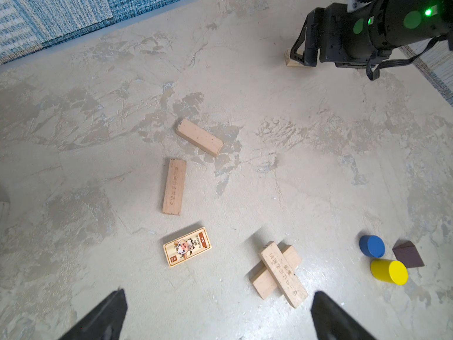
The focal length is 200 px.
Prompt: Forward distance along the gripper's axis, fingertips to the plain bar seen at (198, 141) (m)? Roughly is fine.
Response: 0.23

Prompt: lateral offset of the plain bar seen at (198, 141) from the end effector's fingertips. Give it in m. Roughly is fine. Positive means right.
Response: -0.03

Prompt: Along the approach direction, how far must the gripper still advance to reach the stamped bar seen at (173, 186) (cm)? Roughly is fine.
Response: 18

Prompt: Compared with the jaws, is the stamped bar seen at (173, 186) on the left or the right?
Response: left

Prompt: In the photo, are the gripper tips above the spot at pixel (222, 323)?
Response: yes

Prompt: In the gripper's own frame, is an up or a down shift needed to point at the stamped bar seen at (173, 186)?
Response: down

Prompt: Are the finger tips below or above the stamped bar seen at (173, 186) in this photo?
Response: below

